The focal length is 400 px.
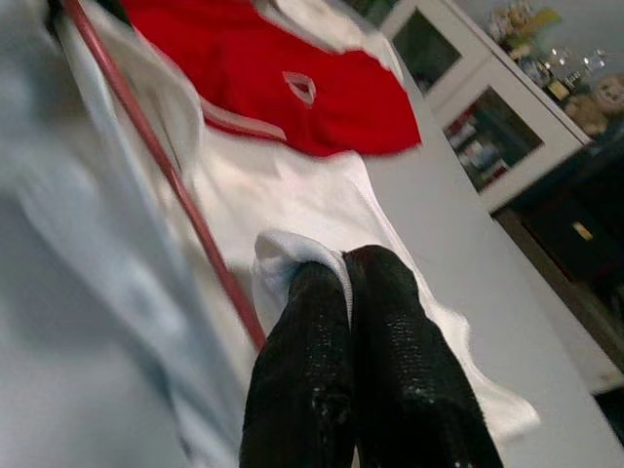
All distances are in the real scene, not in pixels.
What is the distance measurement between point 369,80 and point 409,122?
10.3 cm

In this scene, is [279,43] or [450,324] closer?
[450,324]

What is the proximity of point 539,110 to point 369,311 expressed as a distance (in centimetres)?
122.3

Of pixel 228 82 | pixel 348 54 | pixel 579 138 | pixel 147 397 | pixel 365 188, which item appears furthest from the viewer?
pixel 579 138

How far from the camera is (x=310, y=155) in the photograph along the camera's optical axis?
43.5 cm

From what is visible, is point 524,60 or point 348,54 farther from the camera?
point 524,60

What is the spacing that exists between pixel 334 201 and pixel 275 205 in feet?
0.33

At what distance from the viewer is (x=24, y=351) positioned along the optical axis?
18.9 cm

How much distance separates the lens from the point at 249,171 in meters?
0.35

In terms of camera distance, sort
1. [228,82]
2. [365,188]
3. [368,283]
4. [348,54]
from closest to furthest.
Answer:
[368,283], [228,82], [365,188], [348,54]

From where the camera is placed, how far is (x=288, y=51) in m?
0.56

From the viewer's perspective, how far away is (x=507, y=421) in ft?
1.20

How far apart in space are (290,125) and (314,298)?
1.079 ft

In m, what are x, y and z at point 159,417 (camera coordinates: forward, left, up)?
(0.202, 0.077, -0.098)

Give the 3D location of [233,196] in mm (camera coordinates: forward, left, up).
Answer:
(321, 62, 25)

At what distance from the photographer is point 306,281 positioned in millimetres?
78

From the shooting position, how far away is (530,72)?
1264 millimetres

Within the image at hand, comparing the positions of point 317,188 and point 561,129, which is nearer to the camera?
point 317,188

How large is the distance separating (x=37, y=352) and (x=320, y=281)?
0.600 ft

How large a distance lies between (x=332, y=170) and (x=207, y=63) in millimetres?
179

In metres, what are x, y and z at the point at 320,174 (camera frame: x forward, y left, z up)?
(0.447, -0.012, 0.060)

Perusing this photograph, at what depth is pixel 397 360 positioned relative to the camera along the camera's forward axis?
60mm

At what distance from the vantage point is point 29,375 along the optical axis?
184 millimetres
